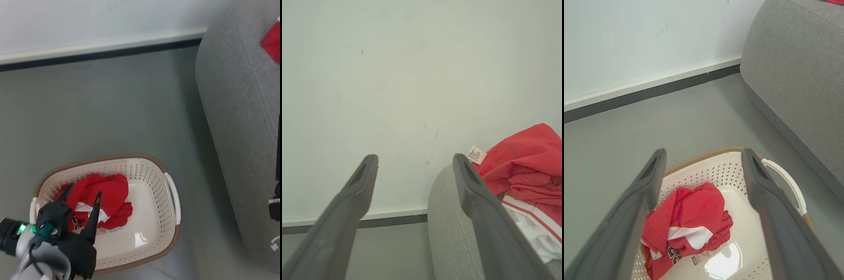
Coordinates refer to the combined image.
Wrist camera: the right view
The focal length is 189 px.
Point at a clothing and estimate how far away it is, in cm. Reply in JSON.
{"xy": [686, 217], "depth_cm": 36.0}
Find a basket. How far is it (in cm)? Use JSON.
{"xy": [724, 171], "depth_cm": 41.8}
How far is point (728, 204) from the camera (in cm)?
44.7
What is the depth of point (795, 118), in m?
0.43
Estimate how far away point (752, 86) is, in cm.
51.3
